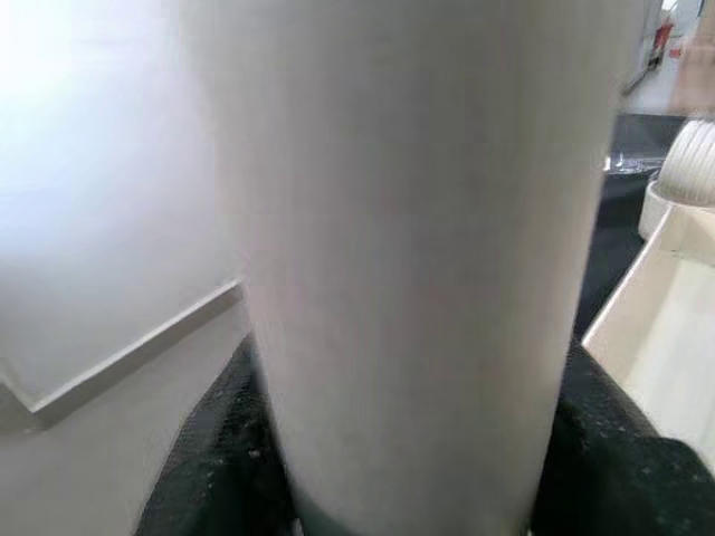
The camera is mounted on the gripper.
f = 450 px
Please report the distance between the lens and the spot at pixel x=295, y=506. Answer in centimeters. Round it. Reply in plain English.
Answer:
The camera sees the spot at pixel x=295, y=506 at a depth of 6 cm.
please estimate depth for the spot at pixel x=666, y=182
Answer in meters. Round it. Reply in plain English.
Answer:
The spot at pixel x=666, y=182 appears at a camera distance of 0.43 m.
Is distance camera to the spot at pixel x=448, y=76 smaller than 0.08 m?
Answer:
Yes
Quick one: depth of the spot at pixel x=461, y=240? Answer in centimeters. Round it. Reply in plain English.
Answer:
From the lens, the spot at pixel x=461, y=240 is about 5 cm away.
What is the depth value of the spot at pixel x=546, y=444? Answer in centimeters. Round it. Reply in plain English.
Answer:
The camera sees the spot at pixel x=546, y=444 at a depth of 6 cm.
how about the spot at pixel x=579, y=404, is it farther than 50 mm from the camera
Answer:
Yes
